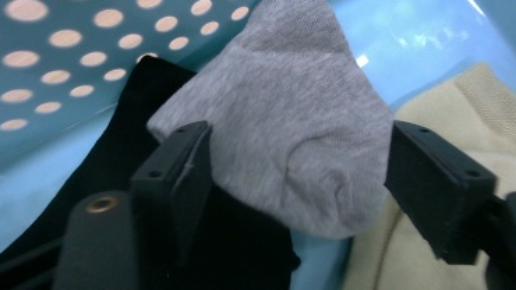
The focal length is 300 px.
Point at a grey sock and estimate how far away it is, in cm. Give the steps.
Pixel: (296, 108)
Edges: (235, 197), (357, 67)
Apparent span = √((357 − 235)² + (197 − 67)²) = 178 px
Physical span ≈ 6.5 cm
Distance = focal length × physical span ÷ apparent span = 300 × 6.5 ÷ 178 = 11.0 cm
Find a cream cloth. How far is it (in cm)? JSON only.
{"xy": [476, 123], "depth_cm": 14.3}
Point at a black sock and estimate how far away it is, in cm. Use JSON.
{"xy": [115, 158], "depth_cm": 12.8}
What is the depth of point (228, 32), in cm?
14.1
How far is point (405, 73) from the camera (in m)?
0.152
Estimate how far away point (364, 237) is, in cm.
13.3
